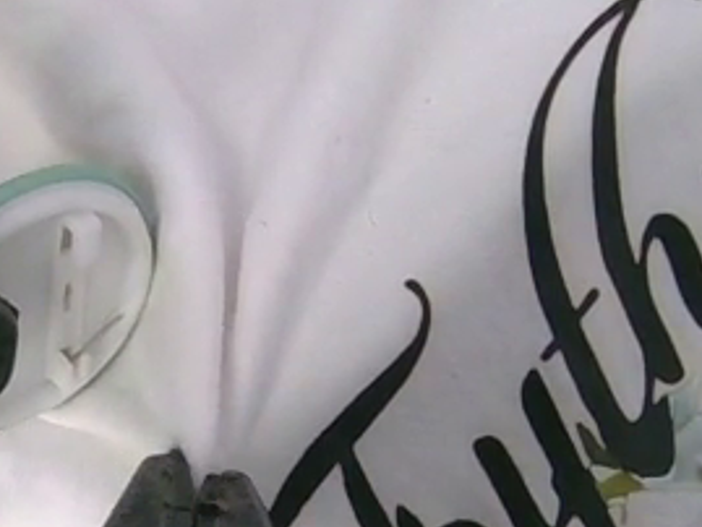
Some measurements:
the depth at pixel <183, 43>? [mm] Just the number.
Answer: 172
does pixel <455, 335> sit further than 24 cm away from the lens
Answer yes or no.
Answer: No.
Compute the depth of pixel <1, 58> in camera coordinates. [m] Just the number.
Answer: 0.180
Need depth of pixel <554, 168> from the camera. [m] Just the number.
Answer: 0.160
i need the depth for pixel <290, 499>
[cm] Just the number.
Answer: 15.9
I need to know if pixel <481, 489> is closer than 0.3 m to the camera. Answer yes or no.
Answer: Yes.
